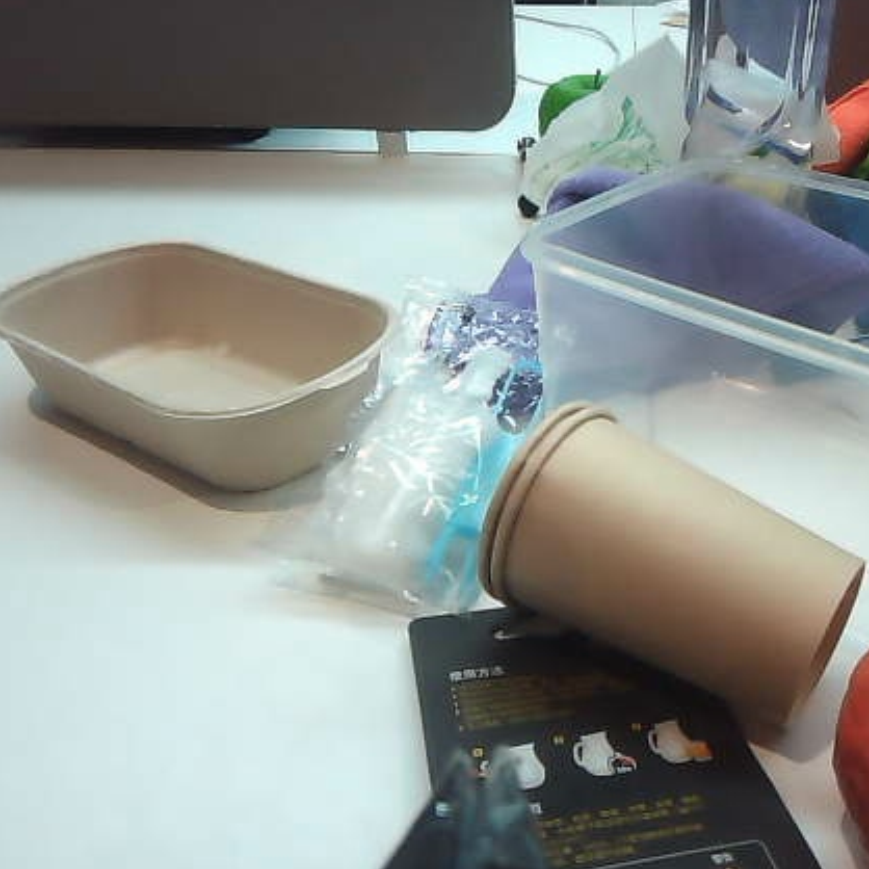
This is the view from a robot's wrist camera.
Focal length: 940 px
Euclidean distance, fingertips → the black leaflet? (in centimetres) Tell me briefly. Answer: 17.4 cm away.
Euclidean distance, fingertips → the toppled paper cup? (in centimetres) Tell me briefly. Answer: 17.4 cm away.
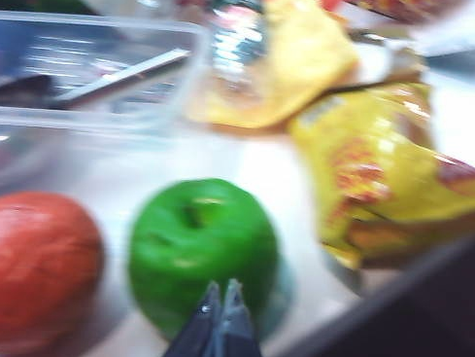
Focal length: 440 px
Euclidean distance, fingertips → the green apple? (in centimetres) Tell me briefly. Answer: 11.0 cm away.
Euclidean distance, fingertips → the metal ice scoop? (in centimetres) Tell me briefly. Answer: 26.1 cm away.
